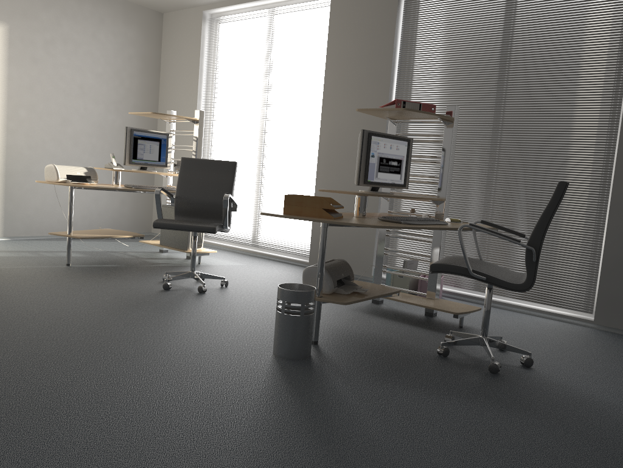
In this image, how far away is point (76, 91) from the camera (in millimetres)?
6449

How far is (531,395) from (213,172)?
303 cm

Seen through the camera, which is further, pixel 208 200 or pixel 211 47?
pixel 211 47

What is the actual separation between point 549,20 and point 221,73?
387 cm

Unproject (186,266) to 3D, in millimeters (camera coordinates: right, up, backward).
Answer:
(-1226, -319, -5291)

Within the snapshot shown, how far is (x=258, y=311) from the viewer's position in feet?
12.5

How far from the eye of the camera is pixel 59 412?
2.03m

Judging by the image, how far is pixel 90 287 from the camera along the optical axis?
4067 mm

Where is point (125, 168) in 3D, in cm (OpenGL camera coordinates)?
(-244, 86, -709)

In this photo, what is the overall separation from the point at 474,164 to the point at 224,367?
309 cm

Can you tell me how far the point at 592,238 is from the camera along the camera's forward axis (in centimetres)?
420

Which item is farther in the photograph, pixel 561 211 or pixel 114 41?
pixel 114 41

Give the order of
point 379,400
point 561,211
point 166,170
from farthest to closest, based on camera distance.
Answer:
1. point 166,170
2. point 561,211
3. point 379,400

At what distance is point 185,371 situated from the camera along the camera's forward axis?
255cm

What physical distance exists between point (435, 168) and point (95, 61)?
4.37 m

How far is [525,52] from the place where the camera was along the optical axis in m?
4.47

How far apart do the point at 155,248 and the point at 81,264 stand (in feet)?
4.59

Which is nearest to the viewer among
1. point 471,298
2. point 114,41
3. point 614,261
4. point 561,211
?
point 614,261

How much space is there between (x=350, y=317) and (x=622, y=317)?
6.76 ft

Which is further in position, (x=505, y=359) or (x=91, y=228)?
(x=91, y=228)

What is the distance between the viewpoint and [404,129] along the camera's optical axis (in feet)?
17.0

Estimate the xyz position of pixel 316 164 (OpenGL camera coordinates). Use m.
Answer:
(0.05, 0.77, -5.98)

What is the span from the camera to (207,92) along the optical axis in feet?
22.9
